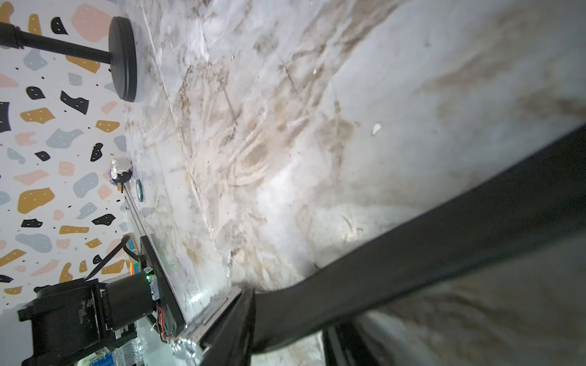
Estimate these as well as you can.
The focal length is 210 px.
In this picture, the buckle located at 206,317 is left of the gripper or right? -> Left.
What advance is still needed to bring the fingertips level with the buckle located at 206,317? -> Approx. 17 millimeters.
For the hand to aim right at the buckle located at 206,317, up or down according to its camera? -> Down.
